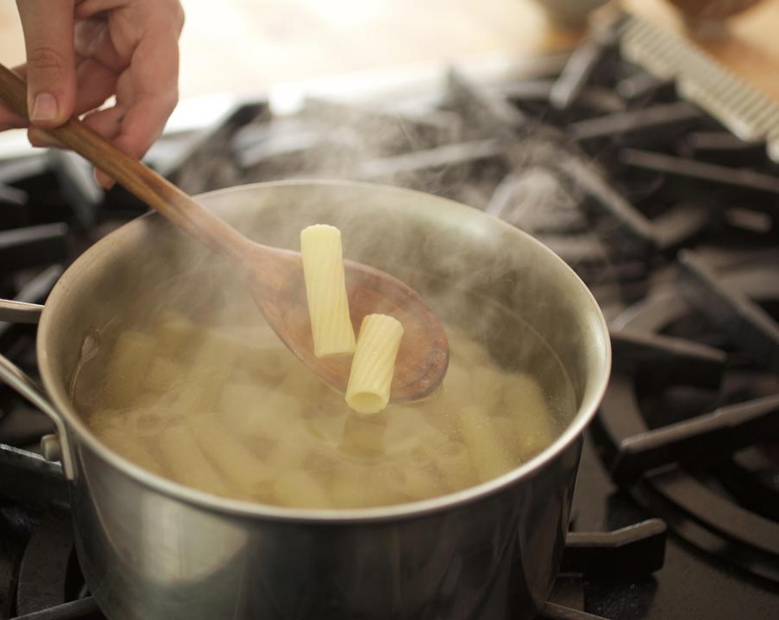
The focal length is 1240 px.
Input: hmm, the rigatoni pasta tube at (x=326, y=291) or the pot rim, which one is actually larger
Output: the pot rim
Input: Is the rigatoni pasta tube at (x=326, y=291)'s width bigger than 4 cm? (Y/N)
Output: N
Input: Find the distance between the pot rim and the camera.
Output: 41.7 cm
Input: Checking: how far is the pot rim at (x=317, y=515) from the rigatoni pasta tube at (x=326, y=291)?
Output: 16.7 cm
